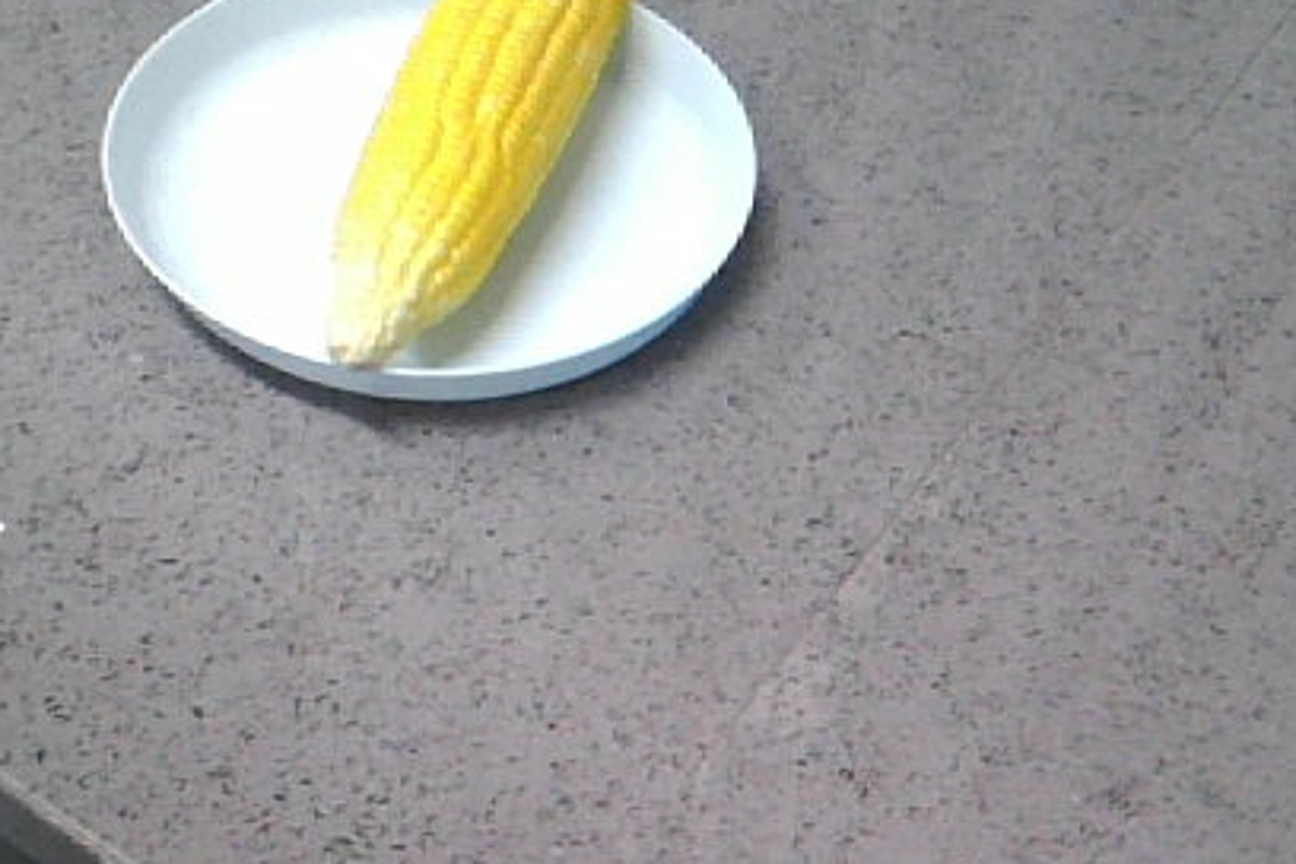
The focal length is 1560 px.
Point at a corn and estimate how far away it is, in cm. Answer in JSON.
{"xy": [519, 30], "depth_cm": 43.5}
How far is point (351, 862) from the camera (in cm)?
34.3
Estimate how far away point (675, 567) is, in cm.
39.6
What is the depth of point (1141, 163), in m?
0.503
